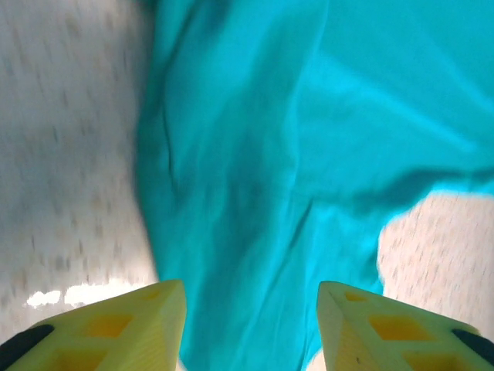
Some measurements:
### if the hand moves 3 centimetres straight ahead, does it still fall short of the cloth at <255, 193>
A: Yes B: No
A

